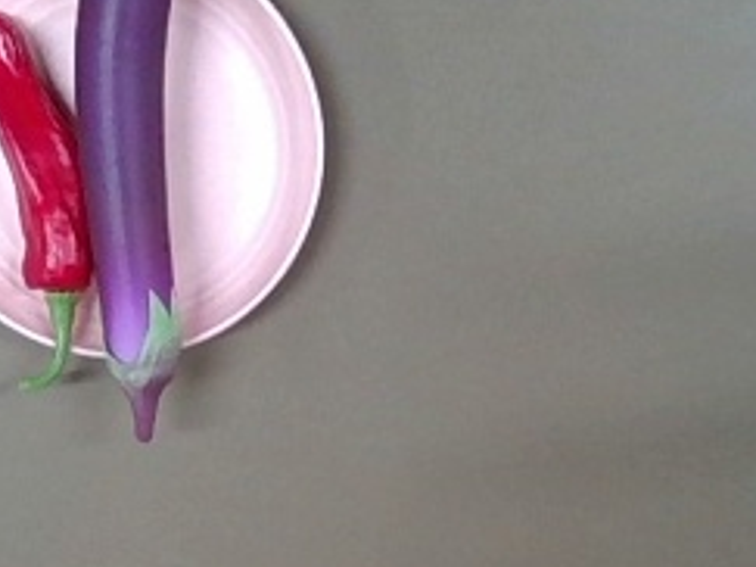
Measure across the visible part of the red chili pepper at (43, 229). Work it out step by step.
Actual size ≈ 15.9 cm
Opposite edges: (10, 22), (65, 363)
Size in pixels = √((65 - 10)² + (363 - 22)²) = 345 px
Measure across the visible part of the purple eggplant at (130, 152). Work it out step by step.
Actual size ≈ 3.6 cm
Opposite edges: (82, 152), (163, 152)
Size in pixels = 163 - 82 = 81 px
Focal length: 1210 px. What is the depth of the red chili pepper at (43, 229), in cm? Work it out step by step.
Depth = focal length × actual size / size in pixels = 1210 × 15.9 / 345 = 55.8 cm
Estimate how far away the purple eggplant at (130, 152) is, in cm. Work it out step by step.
Depth = focal length × actual size / size in pixels = 1210 × 3.6 / 81 = 53.8 cm
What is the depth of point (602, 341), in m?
0.610
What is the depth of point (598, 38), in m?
0.579
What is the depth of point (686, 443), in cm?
62.2
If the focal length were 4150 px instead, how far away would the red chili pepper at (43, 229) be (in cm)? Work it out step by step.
Depth = focal length × actual size / size in pixels = 4150 × 15.9 / 345 = 191.3 cm
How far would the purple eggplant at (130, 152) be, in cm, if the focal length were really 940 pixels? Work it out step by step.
Depth = focal length × actual size / size in pixels = 940 × 3.6 / 81 = 41.8 cm
